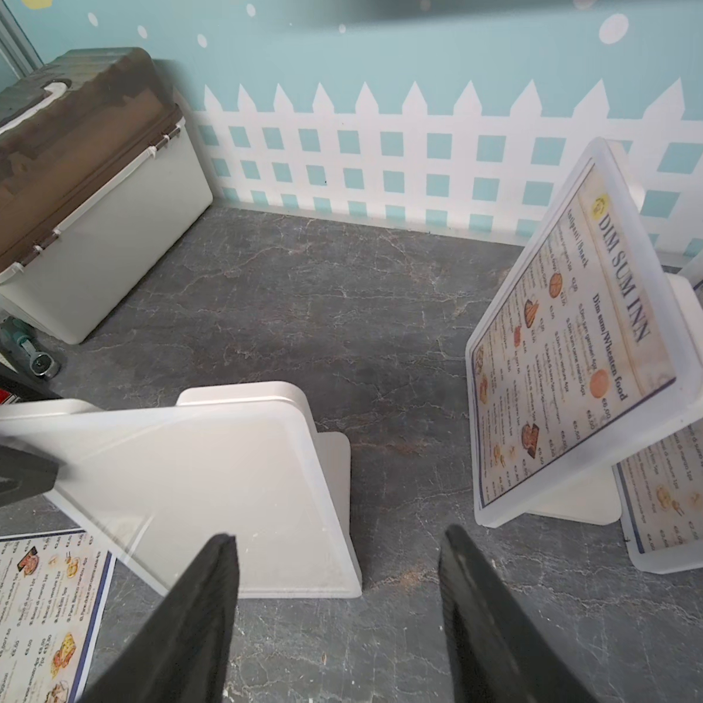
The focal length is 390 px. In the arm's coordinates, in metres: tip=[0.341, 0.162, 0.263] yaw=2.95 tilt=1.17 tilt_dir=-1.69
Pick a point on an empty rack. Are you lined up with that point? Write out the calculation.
Empty rack: pixel (205, 481)
Spot straight below the gripper: (395, 655)
Offset right in the picture ≈ -0.083 m
Offset up in the picture ≈ 0.057 m
Picture right, in the arm's axes = (cos(yaw), sin(yaw)) = (cos(2.95), sin(2.95)) = (-0.982, 0.190)
Picture up, in the arm's axes = (-sin(yaw), cos(yaw)) = (-0.190, -0.982)
Move = offset right · picture right + offset up · picture up = -0.083 · (-0.982, 0.190) + 0.057 · (-0.190, -0.982) = (0.071, -0.072) m
Target = tip + move = (0.341, 0.162) + (0.071, -0.072) = (0.412, 0.090) m
Length of the move = √(0.071² + (-0.072)²) = 0.101 m
Lined up (within 0.02 m)? 0.101 ≥ 0.02, so no
